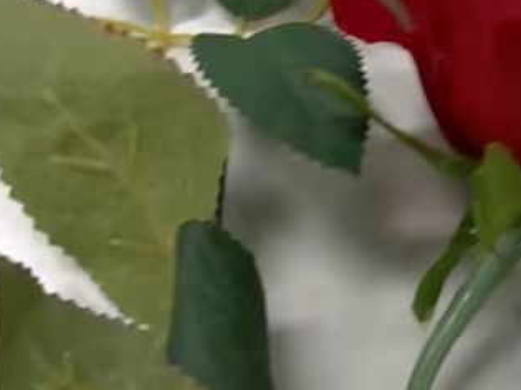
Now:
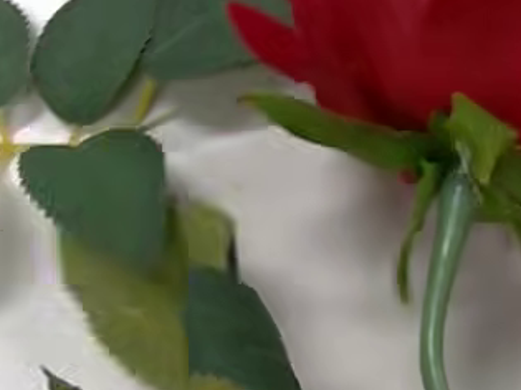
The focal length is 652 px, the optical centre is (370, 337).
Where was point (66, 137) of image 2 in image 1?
[234, 30]
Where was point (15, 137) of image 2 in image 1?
[174, 27]
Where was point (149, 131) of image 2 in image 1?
[324, 34]
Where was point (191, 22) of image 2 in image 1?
out of view
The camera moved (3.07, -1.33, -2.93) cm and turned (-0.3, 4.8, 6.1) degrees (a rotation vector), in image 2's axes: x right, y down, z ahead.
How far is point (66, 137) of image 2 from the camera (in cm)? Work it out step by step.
Same point in image 1: (234, 30)
Lens distortion: small
Corrected for the turn = (234, 30) rotated by (0.3, -4.8, -6.1) degrees = (142, 38)
Shift in y = 38 − 137 = -99 px
Pixels from centre = 38 − 337 = -299 px
Depth = (focal length × move down − pixels from centre × move ahead) / shift = (652 × (-1.33) − (-299) × (-2.93)) / (-99) = (-867.16 − 876.07) / (-99) = -1743.23 / (-99) = 17.6 cm
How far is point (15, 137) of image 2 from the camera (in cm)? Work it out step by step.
Same point in image 1: (174, 27)
Lens distortion: small
Corrected for the turn = (174, 27) rotated by (0.3, -4.8, -6.1) degrees = (79, 39)
Shift in y = 39 − 137 = -98 px
Pixels from centre = 39 − 337 = -298 px
Depth = (focal length × move down − pixels from centre × move ahead) / shift = (652 × (-1.33) − (-298) × (-2.93)) / (-98) = (-867.16 − 873.14) / (-98) = -1740.3 / (-98) = 17.8 cm
